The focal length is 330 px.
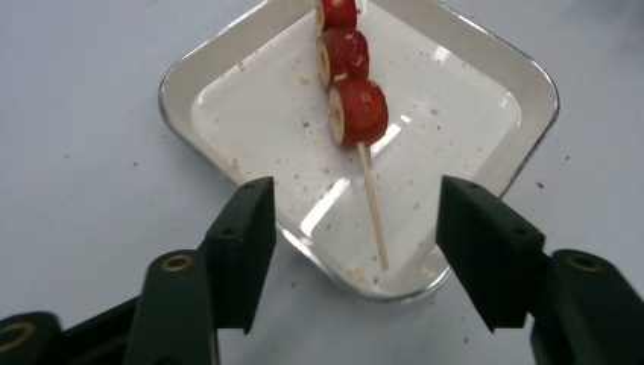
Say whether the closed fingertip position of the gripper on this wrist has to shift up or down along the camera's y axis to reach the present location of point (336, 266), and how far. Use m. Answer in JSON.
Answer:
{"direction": "down", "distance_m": 0.027}

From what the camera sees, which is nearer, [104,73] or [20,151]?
[20,151]

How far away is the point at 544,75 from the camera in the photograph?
16.3cm

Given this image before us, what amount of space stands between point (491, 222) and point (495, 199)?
0.011 m

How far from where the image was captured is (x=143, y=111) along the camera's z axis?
0.538 feet

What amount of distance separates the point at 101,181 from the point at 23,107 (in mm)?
62

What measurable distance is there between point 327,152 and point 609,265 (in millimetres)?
111

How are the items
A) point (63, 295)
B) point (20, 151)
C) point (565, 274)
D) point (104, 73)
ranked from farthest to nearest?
point (104, 73) → point (20, 151) → point (63, 295) → point (565, 274)

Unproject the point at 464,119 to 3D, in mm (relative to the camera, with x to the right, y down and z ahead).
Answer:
(73, -33, 169)

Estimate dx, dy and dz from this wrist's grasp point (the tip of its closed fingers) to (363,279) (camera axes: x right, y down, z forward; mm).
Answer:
(7, 32, 20)

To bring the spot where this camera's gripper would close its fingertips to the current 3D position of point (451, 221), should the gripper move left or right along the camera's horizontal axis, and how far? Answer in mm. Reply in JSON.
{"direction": "right", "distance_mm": 26}

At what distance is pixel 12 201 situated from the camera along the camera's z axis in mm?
142

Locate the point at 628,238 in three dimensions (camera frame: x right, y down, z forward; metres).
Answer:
(0.140, 0.025, 0.150)

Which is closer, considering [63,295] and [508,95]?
[63,295]

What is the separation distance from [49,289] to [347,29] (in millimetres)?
168

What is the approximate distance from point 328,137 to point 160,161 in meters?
0.080

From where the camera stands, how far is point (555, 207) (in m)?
0.155

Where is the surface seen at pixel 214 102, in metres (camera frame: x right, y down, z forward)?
(-0.054, -0.040, 0.165)

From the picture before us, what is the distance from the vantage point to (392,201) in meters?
0.148

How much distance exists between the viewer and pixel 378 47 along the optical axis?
7.31 inches

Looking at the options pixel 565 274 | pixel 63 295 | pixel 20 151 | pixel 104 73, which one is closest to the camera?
pixel 565 274

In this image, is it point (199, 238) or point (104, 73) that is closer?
point (199, 238)

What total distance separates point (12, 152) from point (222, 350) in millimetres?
134

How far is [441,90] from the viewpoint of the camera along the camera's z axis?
0.577ft

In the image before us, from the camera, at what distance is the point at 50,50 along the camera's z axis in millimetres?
176

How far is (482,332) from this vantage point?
0.429 feet

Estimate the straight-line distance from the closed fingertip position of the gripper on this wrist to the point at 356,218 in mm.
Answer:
32
